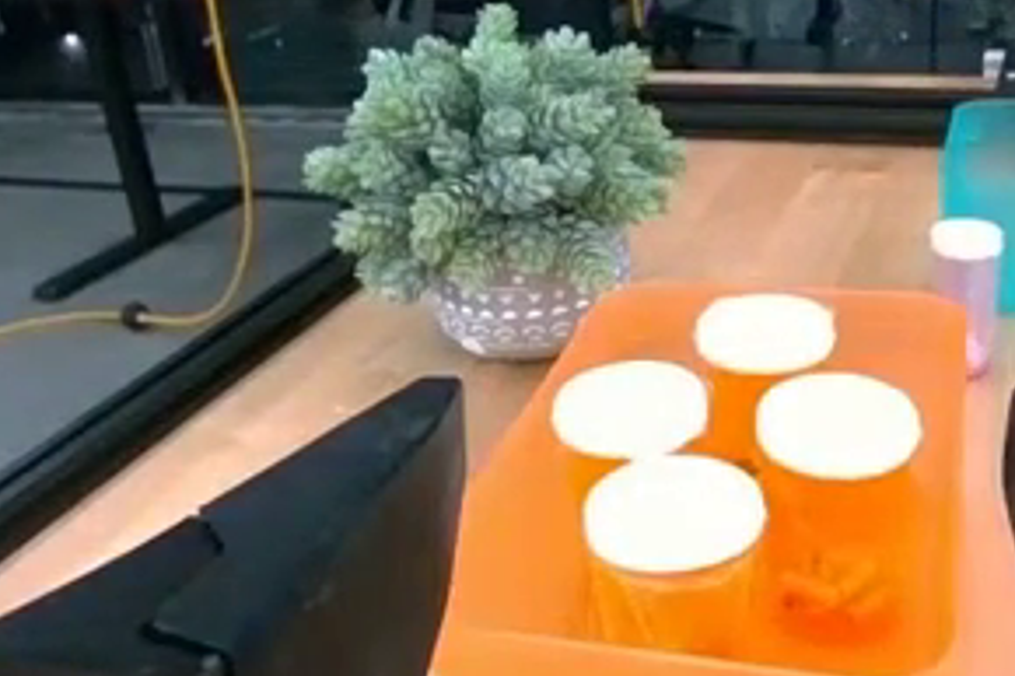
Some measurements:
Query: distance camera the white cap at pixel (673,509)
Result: ~28.6 centimeters
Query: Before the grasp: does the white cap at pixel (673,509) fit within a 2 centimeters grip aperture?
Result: no
